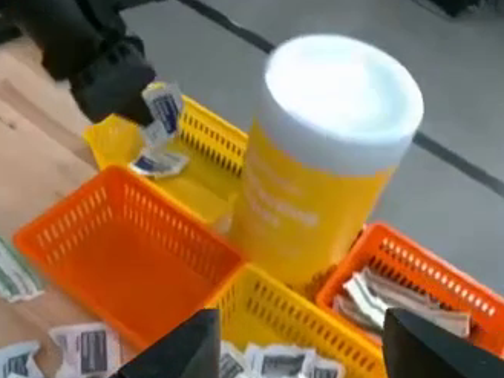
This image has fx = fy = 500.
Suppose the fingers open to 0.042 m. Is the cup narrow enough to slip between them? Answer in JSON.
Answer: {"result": false}
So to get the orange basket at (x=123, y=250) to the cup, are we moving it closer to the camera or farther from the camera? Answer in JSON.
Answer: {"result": "closer"}
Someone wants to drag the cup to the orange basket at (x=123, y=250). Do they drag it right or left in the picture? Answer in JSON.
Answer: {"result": "left"}
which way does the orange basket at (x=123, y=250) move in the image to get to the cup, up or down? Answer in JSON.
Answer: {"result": "up"}
